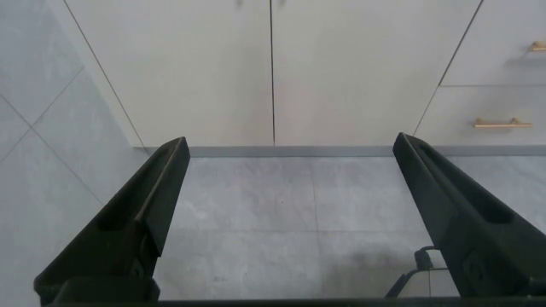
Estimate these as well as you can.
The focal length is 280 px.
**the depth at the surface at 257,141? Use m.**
0.869 m.

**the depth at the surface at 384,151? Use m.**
0.985 m.

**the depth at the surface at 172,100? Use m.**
0.748 m.

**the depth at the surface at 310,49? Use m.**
0.630 m.

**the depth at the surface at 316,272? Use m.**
0.757 m.

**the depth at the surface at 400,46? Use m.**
0.623 m.

